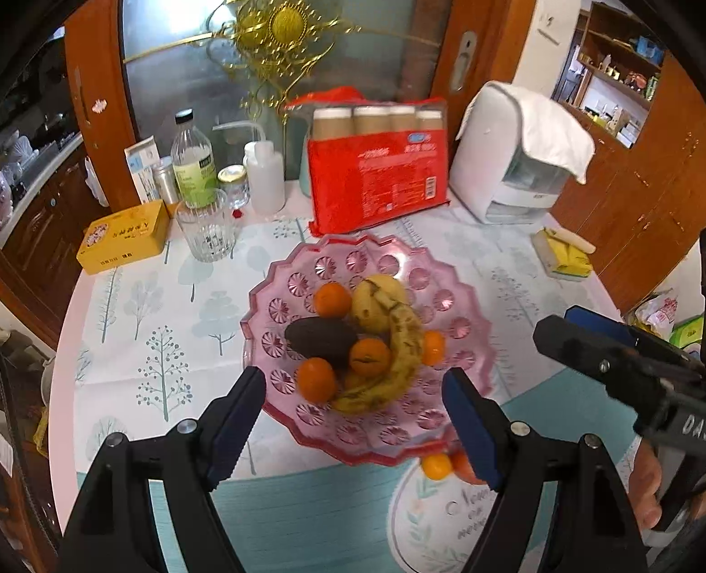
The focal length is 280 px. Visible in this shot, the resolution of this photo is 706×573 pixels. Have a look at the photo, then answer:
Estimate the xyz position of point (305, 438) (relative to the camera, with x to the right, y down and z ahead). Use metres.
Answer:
(-0.039, 0.126, 0.205)

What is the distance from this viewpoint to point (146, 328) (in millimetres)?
306

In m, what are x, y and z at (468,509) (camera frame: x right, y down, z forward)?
(0.135, 0.255, 0.223)

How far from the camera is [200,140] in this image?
0.359 m

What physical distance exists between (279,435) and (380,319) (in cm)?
17.0

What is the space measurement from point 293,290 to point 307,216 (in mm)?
197

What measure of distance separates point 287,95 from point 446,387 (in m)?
0.533

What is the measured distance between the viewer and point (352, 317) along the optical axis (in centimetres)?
31.9

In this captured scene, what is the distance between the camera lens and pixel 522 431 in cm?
6.6

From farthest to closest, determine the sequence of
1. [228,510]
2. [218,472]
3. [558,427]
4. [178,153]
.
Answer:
[178,153]
[558,427]
[228,510]
[218,472]

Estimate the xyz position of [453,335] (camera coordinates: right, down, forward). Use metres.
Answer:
(0.124, 0.059, 0.322)

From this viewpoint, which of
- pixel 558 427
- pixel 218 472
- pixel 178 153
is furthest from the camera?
pixel 178 153

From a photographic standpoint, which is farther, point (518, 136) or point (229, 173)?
point (229, 173)

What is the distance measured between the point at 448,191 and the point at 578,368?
0.582 metres

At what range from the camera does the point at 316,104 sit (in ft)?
1.073

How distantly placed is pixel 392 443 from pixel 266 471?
13.8cm

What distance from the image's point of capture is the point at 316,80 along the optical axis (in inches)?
16.14

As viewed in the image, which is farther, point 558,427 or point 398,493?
point 558,427

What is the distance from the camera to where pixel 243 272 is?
1.265 ft

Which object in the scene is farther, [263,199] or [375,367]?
[263,199]

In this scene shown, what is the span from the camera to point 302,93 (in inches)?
16.72

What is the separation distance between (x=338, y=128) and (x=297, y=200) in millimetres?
186

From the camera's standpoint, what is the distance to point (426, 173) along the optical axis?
45.2cm
